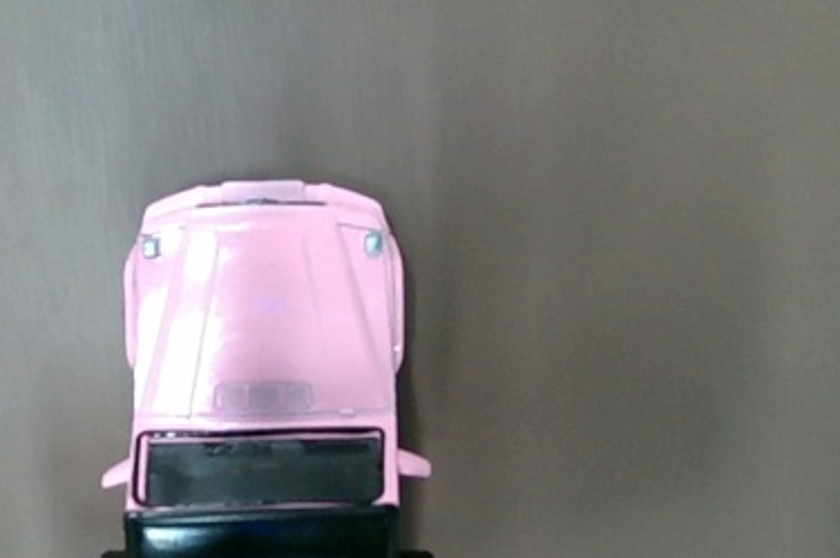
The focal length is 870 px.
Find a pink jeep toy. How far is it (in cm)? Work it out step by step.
Position in the image: (260, 282)
Endpoints: (258, 181), (266, 504)
Size in the image = √((266 − 258)² + (504 − 181)²) = 323 px
Real size ≈ 5.6 cm
Depth = focal length × real size / size in the image = 870 × 5.6 / 323 = 15.1 cm
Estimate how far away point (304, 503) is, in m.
0.134
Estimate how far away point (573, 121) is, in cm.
17.6
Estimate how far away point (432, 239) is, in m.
0.177
